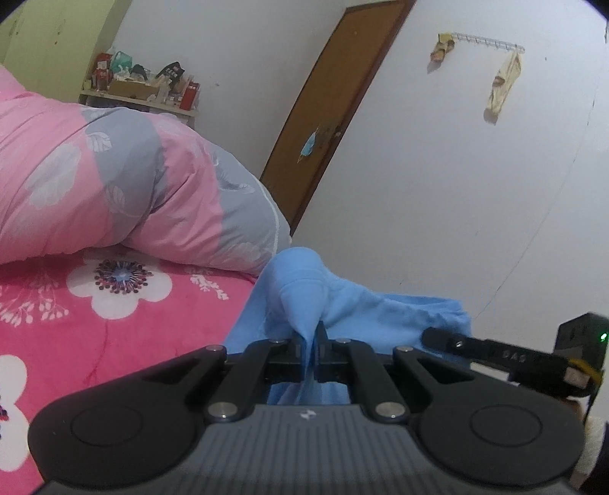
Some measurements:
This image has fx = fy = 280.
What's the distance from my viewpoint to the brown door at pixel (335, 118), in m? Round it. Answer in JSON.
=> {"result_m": 1.61}
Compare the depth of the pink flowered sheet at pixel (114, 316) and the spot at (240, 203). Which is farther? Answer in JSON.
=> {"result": "spot at (240, 203)"}
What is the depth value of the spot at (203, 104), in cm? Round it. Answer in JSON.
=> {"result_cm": 189}
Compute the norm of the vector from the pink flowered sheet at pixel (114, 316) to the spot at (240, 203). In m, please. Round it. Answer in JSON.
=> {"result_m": 0.37}
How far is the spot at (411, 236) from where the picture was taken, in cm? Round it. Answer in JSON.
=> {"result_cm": 113}
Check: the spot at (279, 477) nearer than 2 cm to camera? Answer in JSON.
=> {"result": false}
